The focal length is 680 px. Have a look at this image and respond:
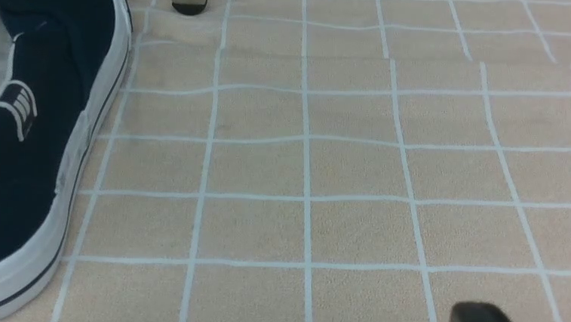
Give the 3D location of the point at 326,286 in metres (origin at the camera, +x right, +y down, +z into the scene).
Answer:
(0.017, 0.053, 0.285)

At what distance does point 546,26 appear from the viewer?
18.15 inches

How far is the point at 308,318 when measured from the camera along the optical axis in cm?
27.2

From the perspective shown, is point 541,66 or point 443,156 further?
point 541,66

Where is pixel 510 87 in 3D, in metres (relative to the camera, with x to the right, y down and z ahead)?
(0.128, -0.042, 0.396)

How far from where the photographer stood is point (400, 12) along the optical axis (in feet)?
1.535

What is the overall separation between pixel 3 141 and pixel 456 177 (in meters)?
0.209

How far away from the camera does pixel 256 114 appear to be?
1.223ft

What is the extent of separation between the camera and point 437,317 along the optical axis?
276 millimetres

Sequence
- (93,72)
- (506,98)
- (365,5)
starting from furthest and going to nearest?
(365,5) > (506,98) > (93,72)

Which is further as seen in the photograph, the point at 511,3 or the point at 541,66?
the point at 511,3

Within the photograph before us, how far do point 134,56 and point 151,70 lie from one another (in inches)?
0.71

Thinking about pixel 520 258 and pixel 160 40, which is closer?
pixel 520 258

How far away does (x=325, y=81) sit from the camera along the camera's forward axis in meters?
0.398

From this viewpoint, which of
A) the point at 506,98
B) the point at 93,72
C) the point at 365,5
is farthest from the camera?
the point at 365,5

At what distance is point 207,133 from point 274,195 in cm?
5.8

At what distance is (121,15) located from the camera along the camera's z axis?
0.396 metres

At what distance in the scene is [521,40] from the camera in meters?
0.446

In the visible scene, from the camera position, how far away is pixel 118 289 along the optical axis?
0.280m

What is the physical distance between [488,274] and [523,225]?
3.7cm

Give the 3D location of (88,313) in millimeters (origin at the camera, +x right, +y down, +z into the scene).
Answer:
(-79, 61, 271)

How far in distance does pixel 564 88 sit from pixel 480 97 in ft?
0.165

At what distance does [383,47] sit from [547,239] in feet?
0.565
